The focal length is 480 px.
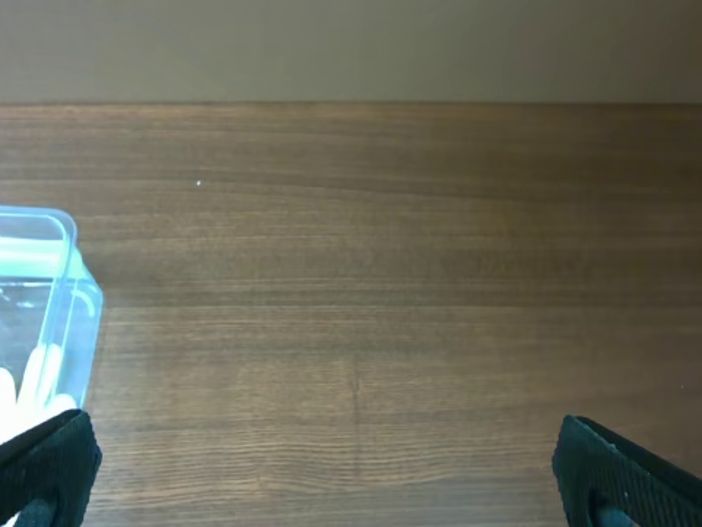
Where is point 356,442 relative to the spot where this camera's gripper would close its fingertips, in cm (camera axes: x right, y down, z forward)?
(0.9, 10.3, 27.1)

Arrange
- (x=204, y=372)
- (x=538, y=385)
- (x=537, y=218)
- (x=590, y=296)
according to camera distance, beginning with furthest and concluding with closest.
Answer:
(x=537, y=218) → (x=590, y=296) → (x=538, y=385) → (x=204, y=372)

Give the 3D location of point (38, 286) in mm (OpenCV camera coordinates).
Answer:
(-262, 19, 381)

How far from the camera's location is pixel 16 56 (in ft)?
1.382

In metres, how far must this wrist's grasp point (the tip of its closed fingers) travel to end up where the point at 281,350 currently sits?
0.303

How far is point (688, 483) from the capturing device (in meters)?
0.068

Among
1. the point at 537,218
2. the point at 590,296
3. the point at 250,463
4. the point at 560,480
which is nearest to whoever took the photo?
the point at 560,480

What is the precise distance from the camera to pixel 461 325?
0.425 metres

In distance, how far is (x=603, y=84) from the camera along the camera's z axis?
55.8 centimetres

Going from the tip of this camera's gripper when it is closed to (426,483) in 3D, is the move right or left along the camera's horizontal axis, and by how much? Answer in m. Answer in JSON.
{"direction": "right", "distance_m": 0.062}

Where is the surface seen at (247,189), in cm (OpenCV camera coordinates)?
(-10.2, -7.3, 46.1)

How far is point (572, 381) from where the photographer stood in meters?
0.415

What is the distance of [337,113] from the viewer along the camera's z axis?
524mm

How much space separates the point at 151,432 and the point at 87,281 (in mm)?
124

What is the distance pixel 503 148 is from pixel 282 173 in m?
0.246

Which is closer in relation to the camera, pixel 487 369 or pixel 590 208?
pixel 487 369

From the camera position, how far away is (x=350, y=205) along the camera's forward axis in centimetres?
46.8

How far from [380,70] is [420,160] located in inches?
4.02

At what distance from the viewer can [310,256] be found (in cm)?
43.5

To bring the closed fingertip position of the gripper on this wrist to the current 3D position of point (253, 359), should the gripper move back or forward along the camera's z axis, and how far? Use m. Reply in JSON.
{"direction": "forward", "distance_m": 0.289}

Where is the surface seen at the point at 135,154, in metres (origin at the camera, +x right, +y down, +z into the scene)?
(-0.216, -0.109, 0.462)

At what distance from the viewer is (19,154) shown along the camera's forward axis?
1.453ft

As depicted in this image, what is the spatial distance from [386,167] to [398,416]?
0.251 m

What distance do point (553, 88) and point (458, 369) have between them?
0.356m

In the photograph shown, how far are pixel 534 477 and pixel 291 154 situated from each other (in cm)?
36.4

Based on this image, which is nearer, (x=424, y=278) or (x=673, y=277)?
(x=424, y=278)

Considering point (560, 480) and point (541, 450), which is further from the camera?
point (541, 450)
